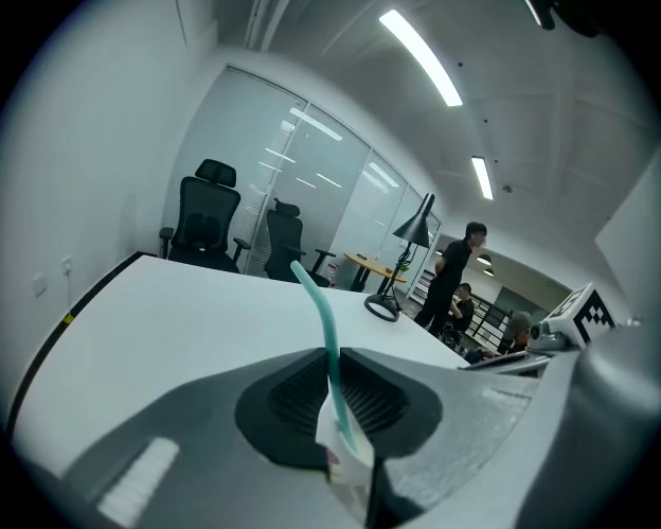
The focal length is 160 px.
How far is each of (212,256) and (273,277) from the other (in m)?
0.550

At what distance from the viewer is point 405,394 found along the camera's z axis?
2.30 inches

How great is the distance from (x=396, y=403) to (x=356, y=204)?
2.337 m

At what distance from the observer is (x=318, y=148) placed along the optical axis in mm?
1660

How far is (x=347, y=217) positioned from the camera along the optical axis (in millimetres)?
2194

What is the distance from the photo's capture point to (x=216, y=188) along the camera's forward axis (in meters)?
1.049

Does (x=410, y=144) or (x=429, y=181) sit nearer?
(x=410, y=144)

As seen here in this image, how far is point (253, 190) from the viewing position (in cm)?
154.7

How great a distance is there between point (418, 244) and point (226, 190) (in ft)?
4.626

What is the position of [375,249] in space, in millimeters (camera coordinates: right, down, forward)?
(762, -253, 2649)

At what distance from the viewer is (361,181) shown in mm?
2079

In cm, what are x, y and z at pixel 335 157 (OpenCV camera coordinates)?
(6.0, -133.4, 178.8)

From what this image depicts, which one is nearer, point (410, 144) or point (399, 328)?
point (399, 328)

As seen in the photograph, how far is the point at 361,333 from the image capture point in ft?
1.230

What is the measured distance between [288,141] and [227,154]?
2.171 ft

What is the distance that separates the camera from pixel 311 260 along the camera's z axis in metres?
2.191
